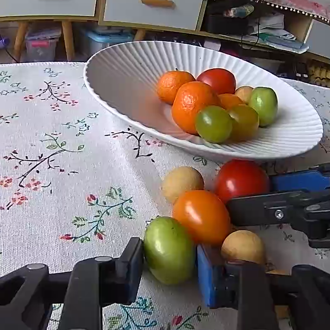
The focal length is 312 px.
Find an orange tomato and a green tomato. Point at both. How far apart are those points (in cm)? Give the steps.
Orange tomato: pixel (202, 216), depth ~ 16.5 cm
Green tomato: pixel (169, 256), depth ~ 14.4 cm
Difference in the image plane ~ 2.4 cm
Depth difference = 16.5 - 14.4 = 2.1 cm
Straight-line distance = sqrt(difference in the image plane**2 + depth difference**2) = sqrt(2.4**2 + 2.1**2) = 3.2 cm
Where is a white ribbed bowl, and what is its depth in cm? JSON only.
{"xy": [119, 86], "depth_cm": 25.4}
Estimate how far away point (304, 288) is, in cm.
8.0
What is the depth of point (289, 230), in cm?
20.3
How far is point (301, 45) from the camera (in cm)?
122.0
